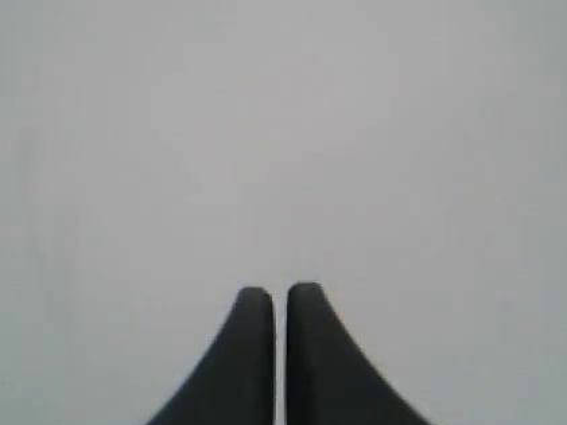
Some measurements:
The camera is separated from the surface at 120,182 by 0.674 metres.
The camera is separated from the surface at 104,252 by 0.682 metres.
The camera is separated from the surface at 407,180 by 0.639 metres.
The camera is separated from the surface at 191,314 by 0.675 metres.
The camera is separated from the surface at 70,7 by 0.666 metres.
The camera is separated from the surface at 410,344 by 0.639 metres.
